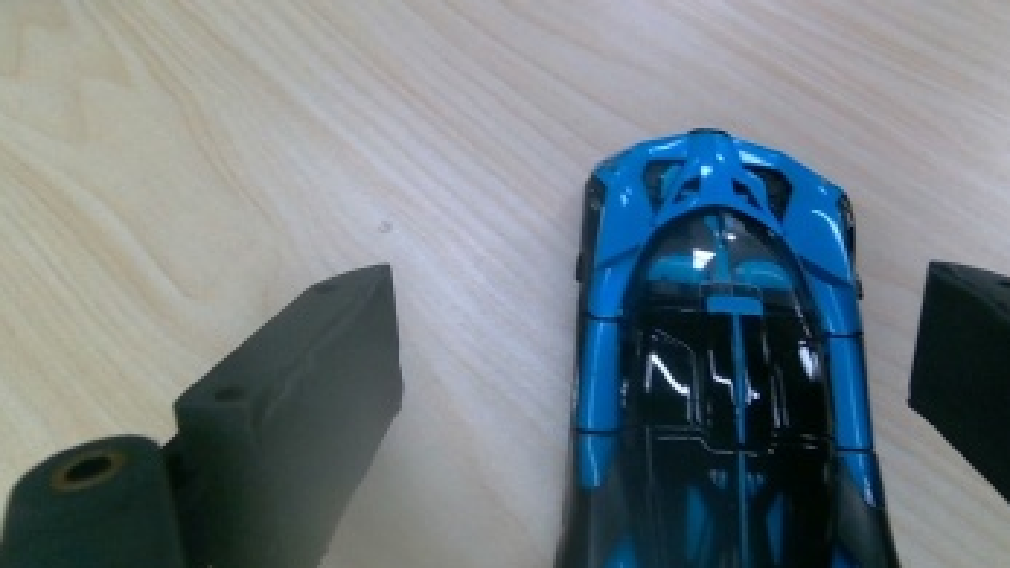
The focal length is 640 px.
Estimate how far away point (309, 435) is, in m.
0.07
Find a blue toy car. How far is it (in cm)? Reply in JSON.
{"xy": [726, 511], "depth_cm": 11.5}
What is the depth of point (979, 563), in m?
0.14
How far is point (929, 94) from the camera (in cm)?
20.7
